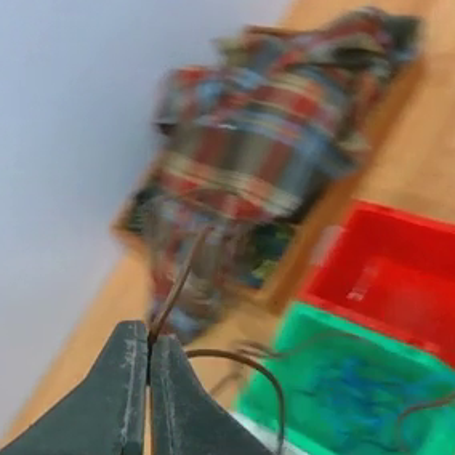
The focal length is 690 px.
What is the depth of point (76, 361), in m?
0.89
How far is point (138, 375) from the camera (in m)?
0.11
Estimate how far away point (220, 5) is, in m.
0.92
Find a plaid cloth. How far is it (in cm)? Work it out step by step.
Position in the image: (252, 114)
Endpoints: (150, 242), (364, 8)
Span in the image = sqrt((364 - 150)^2 + (242 - 8)^2) = 317 px
True span ≈ 35.2 cm
Depth = focal length * true span / span in the image = 690 * 35.2 / 317 = 76.6 cm
